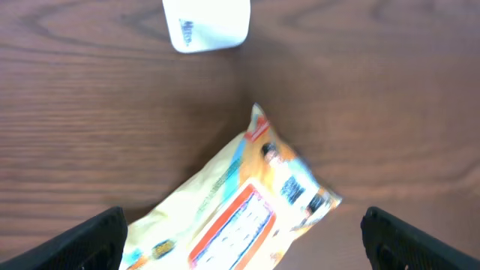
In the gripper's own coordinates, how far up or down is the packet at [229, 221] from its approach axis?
8.5 cm down
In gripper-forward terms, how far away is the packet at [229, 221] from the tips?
8.3 cm
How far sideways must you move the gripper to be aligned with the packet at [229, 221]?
1.0 cm to the left
